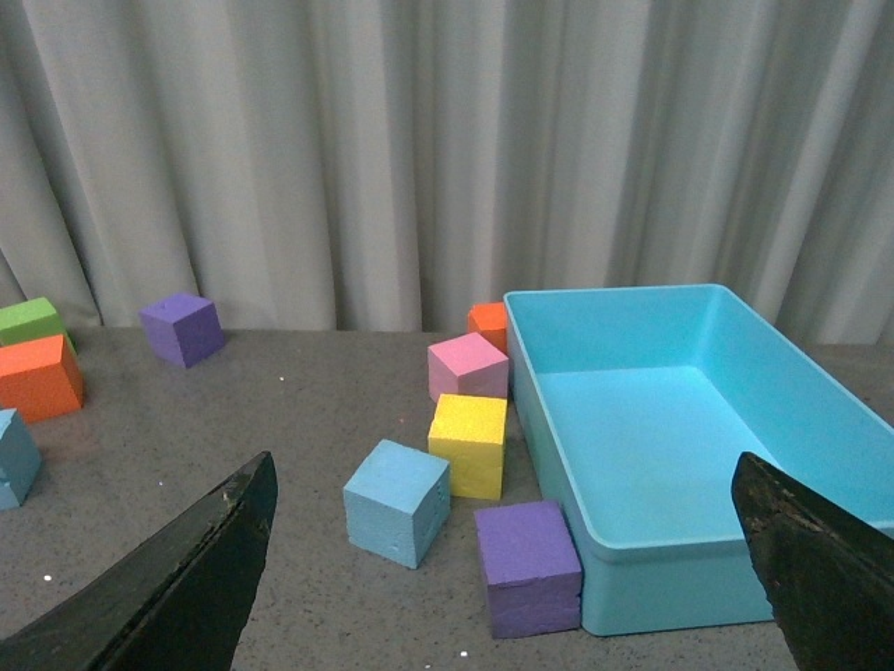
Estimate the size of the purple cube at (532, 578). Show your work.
Actual size ≈ 8.2 cm
Opposite edges: (521, 504), (541, 633)
Size in the image = √((541 - 521)² + (633 - 504)²) = 131 px
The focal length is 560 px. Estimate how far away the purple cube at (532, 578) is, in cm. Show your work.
Depth = focal length × actual size / size in the image = 560 × 8.2 / 131 = 35.1 cm
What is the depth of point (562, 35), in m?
0.59
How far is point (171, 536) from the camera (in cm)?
7.5
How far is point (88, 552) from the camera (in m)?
0.42
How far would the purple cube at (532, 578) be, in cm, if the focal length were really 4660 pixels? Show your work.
Depth = focal length × actual size / size in the image = 4660 × 8.2 / 131 = 291.7 cm
